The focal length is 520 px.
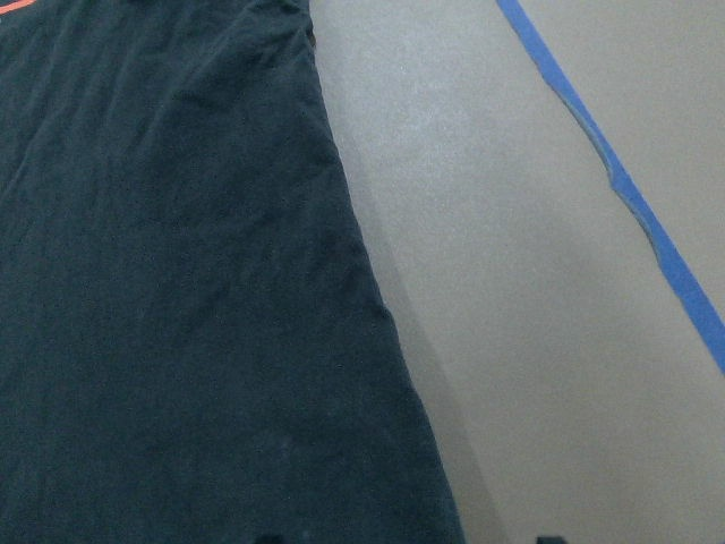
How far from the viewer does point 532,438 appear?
0.636ft

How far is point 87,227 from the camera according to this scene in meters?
0.267

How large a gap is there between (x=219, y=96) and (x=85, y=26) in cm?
12.2

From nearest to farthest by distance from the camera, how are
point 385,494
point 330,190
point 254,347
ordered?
1. point 385,494
2. point 254,347
3. point 330,190

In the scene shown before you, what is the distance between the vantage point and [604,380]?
19.7cm

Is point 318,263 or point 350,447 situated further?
point 318,263

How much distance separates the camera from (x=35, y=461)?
22.3 centimetres

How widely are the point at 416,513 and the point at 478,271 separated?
98 millimetres

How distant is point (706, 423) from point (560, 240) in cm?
8.5

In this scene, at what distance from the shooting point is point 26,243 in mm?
270

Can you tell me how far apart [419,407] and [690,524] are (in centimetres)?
9.7

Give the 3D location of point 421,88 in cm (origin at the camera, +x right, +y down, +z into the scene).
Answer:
(2.9, -9.2, 26.5)

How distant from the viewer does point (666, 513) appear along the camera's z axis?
177 millimetres

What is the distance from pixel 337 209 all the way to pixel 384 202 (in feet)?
0.074

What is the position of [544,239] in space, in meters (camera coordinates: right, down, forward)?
(0.077, -0.013, 0.222)

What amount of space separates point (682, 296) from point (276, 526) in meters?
0.178

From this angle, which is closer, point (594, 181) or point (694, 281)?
point (694, 281)

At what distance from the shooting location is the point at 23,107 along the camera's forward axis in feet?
1.013

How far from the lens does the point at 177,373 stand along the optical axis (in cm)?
22.7

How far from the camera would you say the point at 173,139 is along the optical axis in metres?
0.278

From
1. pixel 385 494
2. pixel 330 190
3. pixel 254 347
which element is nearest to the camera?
pixel 385 494

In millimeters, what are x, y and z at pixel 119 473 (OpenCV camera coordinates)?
(-100, 83, 214)

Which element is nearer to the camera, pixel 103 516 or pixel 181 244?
pixel 103 516
